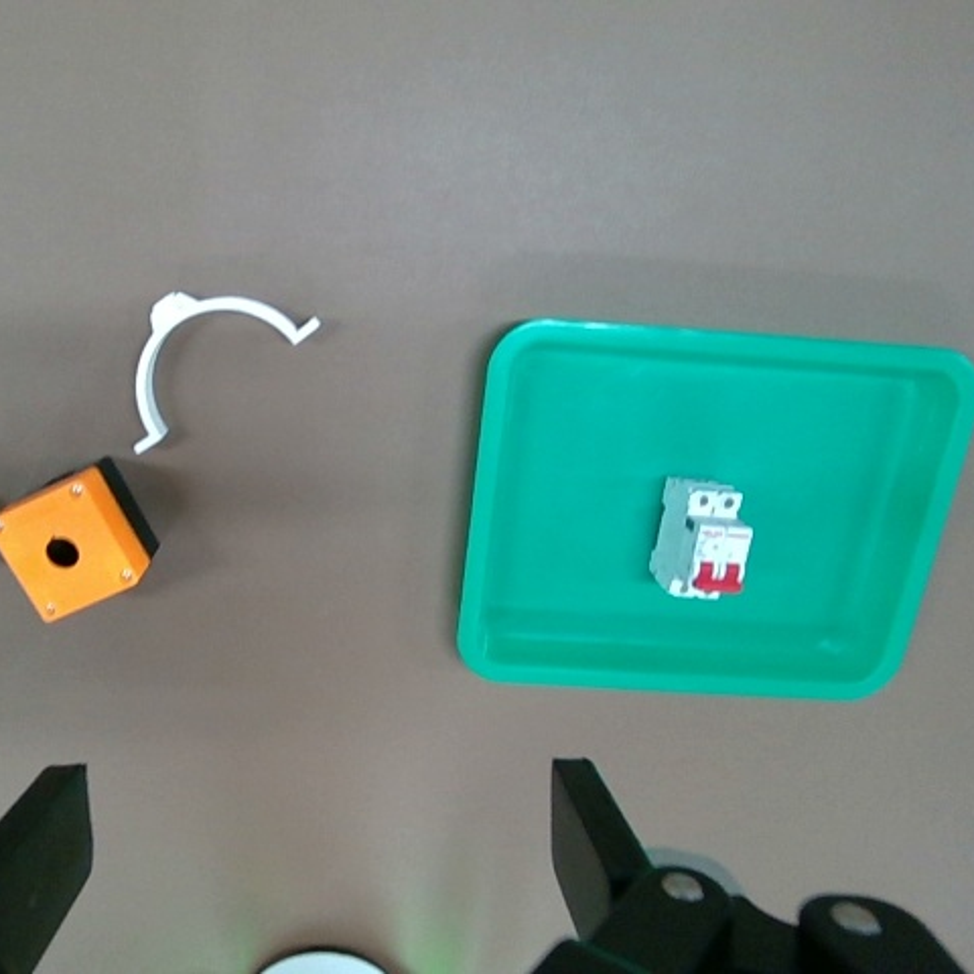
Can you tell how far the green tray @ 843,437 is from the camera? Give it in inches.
21.7 inches
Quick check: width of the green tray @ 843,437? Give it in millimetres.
331 millimetres
